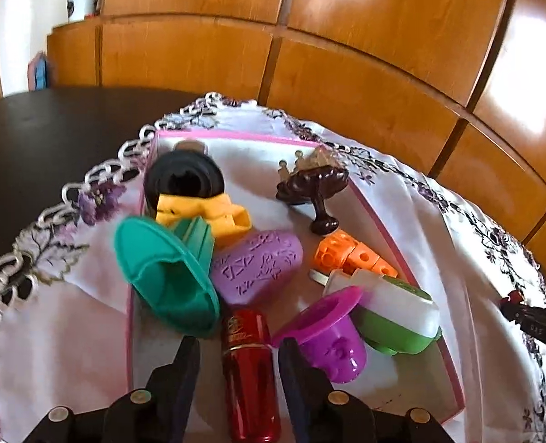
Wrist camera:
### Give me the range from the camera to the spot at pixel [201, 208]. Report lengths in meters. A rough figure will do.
Its depth is about 0.19 meters.

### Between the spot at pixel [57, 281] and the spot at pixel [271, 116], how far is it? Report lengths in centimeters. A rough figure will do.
About 39 centimeters, straight-line.

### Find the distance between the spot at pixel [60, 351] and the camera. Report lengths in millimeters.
It's about 111 millimeters away.

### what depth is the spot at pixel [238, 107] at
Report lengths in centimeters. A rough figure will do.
Somewhere near 44 centimeters.

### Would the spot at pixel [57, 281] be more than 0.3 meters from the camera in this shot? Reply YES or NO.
NO

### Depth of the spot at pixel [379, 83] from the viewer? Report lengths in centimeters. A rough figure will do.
45 centimeters from the camera.

